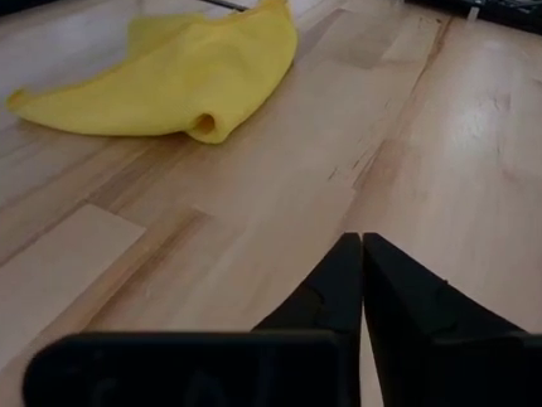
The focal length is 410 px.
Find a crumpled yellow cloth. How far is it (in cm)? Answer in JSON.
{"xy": [174, 73], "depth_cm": 29.3}
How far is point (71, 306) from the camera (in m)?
0.188
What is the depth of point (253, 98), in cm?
31.8
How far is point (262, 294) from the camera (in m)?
0.208
